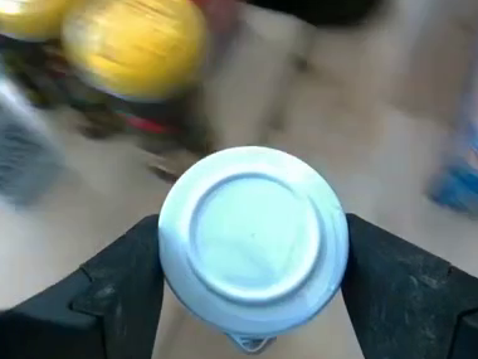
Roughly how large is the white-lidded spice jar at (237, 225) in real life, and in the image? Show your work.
True size ≈ 4.6 cm
Opposite edges: (184, 172), (321, 309)
Size in pixels = sqrt((321 - 184)^2 + (309 - 172)^2) = 194 px
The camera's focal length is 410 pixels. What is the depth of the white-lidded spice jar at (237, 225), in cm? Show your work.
Distance = focal length * true size / size in pixels = 410 * 4.6 / 194 = 9.7 cm
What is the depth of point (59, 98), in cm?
23.4
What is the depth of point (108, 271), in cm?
7.3
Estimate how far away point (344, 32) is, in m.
0.34
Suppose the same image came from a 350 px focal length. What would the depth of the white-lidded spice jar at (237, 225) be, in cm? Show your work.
Distance = focal length * true size / size in pixels = 350 * 4.6 / 194 = 8.3 cm
